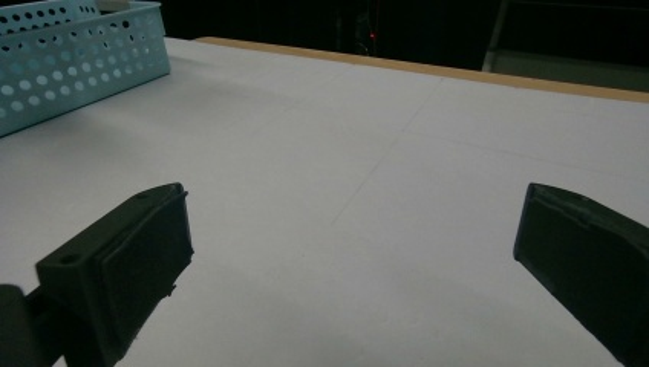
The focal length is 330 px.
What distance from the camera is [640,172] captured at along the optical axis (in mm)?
241

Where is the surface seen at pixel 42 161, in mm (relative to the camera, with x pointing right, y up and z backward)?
(-233, 18, -273)

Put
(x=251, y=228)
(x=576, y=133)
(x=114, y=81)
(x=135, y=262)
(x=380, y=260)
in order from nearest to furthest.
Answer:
(x=135, y=262) < (x=380, y=260) < (x=251, y=228) < (x=576, y=133) < (x=114, y=81)

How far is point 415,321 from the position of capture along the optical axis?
154 millimetres

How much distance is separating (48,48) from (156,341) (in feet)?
1.066

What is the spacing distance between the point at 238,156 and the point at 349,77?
202mm

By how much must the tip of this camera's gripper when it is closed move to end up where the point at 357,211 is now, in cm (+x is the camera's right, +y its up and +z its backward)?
(1.3, -1.2, -10.1)

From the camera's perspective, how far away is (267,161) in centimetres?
26.2

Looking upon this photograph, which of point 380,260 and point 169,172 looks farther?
point 169,172

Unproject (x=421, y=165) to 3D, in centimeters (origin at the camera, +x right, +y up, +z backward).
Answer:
(7.4, 1.3, -25.2)

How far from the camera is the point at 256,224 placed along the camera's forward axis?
0.678ft

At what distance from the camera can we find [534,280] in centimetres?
16.9

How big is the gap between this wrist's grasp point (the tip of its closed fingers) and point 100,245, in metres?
0.073

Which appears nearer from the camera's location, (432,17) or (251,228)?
(251,228)

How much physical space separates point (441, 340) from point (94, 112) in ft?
1.251

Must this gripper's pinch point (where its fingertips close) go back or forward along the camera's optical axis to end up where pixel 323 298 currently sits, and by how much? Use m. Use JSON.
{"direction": "forward", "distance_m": 0.052}

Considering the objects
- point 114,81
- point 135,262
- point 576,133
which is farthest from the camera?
point 114,81

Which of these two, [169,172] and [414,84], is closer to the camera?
[169,172]

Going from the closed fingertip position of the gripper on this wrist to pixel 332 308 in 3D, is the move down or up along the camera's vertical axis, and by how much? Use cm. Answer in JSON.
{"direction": "down", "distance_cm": 5.4}

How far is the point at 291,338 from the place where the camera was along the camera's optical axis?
0.148 m

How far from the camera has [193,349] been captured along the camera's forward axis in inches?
5.74

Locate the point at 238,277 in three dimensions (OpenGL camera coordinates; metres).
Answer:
(-0.045, -0.050, -0.175)

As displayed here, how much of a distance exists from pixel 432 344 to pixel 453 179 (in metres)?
0.126

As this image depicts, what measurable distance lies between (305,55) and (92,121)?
0.292 m

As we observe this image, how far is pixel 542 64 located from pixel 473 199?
148.9 centimetres

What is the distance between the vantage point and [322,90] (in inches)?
14.72

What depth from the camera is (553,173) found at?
0.241 meters
